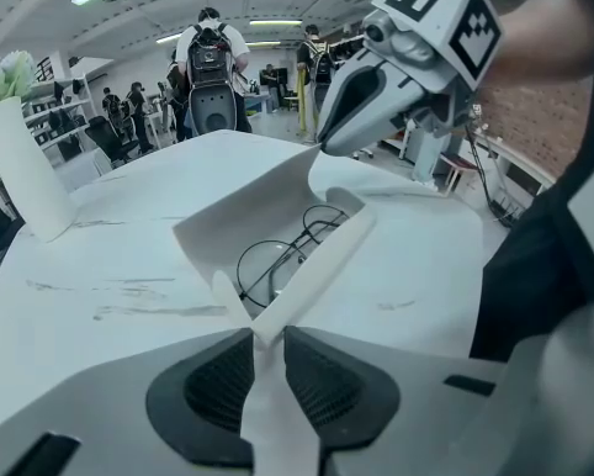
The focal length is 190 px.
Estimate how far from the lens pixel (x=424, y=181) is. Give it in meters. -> 1.894 m
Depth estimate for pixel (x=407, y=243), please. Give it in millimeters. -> 174 mm
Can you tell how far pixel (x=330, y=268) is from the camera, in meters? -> 0.143 m
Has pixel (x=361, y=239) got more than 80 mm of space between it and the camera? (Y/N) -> Y
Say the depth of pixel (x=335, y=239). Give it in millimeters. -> 157 mm
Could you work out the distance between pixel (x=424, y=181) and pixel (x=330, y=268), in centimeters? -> 234.5 cm
